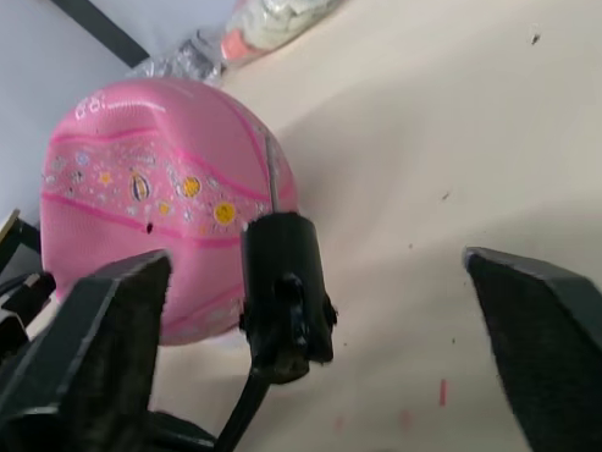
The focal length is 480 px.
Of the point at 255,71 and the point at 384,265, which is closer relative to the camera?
the point at 384,265

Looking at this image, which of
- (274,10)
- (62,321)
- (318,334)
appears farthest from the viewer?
(274,10)

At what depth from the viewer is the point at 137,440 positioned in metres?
0.077

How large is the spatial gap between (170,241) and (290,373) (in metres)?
0.166

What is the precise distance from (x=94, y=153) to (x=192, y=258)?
0.101m

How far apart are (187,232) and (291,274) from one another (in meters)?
0.137

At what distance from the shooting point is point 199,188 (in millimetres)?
228

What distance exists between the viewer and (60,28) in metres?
1.023

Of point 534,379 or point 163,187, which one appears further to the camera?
point 163,187

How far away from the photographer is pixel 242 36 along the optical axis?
61.8 cm

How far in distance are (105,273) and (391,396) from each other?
14.8cm

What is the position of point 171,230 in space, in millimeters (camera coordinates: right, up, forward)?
(-69, -2, 251)

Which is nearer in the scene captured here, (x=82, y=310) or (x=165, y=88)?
(x=82, y=310)

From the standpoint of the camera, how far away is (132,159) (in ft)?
0.884

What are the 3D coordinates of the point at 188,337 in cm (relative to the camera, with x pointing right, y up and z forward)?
(-6.2, -6.2, 26.1)

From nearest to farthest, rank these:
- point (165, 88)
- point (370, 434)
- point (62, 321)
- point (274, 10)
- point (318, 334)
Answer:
1. point (62, 321)
2. point (318, 334)
3. point (370, 434)
4. point (165, 88)
5. point (274, 10)

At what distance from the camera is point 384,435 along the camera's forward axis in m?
0.187

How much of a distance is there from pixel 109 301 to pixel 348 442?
156 mm

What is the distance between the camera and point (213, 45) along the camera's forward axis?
69.5cm

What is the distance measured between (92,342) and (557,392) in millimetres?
68

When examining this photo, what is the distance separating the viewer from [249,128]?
0.830 ft

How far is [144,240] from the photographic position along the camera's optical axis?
0.264 m

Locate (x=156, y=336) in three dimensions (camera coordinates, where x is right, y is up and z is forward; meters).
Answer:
(-0.027, -0.021, 0.089)
